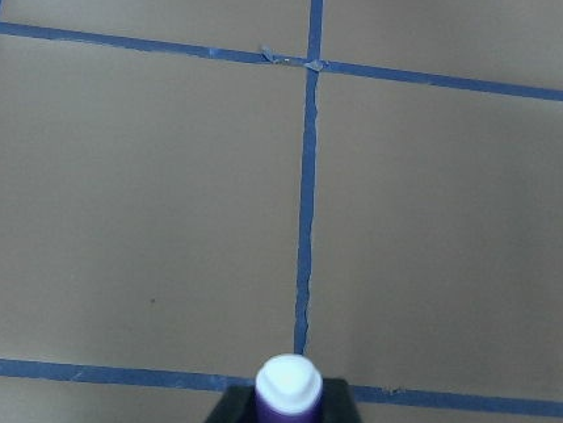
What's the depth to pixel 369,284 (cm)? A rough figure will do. 42 cm
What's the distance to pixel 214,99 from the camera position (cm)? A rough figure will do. 45 cm
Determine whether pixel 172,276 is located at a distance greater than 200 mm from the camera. yes
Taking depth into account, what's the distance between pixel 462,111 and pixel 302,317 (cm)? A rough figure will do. 21 cm
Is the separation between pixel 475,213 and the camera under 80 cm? yes
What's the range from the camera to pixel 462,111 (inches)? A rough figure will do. 19 in
